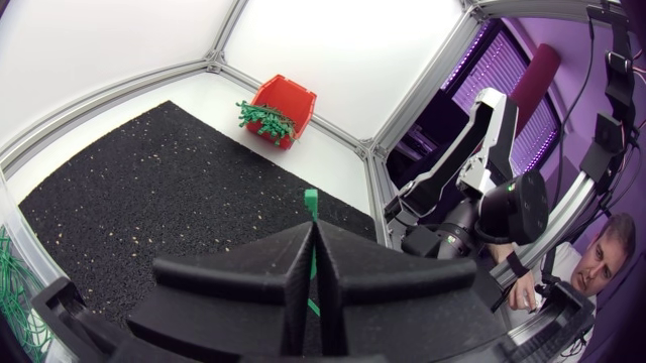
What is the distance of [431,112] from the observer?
1744mm

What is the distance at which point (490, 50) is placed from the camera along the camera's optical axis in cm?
192.0

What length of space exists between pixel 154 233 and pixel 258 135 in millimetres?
390

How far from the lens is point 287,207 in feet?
1.392

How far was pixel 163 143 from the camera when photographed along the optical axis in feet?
1.177

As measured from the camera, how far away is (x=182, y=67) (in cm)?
57.3

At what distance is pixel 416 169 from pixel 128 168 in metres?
1.137

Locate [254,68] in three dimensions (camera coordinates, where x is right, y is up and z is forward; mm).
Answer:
(-219, 360, 780)

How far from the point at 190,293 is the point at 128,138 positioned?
42.1cm

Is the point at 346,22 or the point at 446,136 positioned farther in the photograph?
the point at 446,136

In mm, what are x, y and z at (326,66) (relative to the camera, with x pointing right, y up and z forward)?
(45, 348, 754)

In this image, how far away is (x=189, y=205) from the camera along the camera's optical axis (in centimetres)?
30.5

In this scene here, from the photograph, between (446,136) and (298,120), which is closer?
(298,120)

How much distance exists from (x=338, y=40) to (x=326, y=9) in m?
0.123

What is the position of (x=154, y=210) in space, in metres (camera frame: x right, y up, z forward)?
(-0.224, -0.064, 0.262)

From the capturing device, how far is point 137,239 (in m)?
0.216

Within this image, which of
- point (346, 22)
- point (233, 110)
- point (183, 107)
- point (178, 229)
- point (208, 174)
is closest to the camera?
point (178, 229)

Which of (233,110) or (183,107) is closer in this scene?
(183,107)

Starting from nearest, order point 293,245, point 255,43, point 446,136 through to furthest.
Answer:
point 293,245 < point 255,43 < point 446,136

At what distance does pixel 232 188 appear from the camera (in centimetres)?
38.4

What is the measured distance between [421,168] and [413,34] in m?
0.647

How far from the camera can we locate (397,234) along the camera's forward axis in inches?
19.67

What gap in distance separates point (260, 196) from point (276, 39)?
1.948 feet
